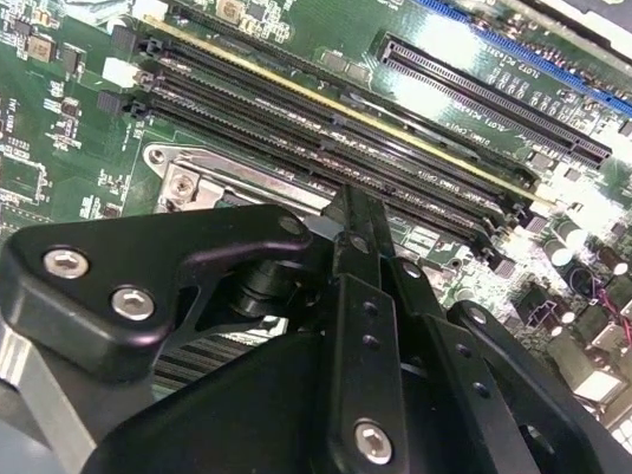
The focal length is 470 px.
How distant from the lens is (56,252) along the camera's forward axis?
0.235 ft

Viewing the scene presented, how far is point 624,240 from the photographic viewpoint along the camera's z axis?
0.19 meters

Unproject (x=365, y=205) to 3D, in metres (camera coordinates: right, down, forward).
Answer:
(0.016, -0.010, 0.146)

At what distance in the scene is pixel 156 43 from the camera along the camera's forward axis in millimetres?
143

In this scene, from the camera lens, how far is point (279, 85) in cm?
16.0

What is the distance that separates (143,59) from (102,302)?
0.355 feet

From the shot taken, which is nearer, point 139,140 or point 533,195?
point 533,195

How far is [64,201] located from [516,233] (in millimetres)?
174

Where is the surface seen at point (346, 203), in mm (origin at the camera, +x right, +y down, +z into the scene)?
(9, -10, 143)

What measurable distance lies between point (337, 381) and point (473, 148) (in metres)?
0.12

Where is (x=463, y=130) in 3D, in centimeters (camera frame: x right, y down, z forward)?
(5.4, -3.9, 17.1)

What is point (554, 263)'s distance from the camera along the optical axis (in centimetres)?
18.9

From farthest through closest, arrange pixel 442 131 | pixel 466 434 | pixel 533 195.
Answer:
pixel 442 131 → pixel 533 195 → pixel 466 434

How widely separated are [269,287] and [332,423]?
4.8 centimetres

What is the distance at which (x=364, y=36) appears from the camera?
0.15 metres

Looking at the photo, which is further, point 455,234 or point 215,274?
point 455,234

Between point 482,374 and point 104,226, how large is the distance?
74 mm

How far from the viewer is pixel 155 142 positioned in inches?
6.77

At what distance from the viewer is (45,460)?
18.9cm

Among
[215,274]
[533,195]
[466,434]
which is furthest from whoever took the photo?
[533,195]

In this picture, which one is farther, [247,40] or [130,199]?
[130,199]

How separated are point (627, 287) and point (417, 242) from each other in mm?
92

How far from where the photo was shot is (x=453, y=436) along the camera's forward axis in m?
0.08
